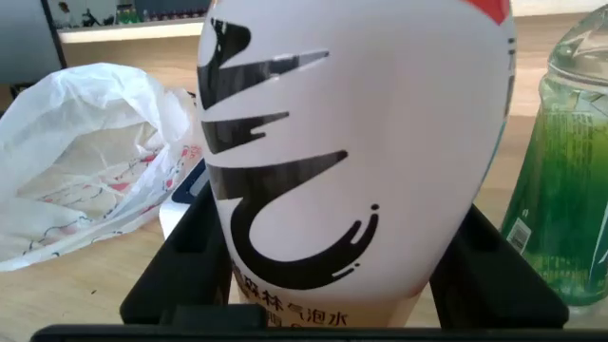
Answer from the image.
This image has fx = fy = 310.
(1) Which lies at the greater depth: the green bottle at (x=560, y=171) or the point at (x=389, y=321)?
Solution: The green bottle at (x=560, y=171).
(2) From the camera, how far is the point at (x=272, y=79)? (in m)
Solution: 0.058 m.
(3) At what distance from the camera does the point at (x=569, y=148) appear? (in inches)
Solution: 6.4 in.
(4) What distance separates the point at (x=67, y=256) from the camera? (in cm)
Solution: 32.8 cm.
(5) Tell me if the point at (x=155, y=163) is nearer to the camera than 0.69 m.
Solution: Yes.
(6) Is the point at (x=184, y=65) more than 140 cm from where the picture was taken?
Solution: No.
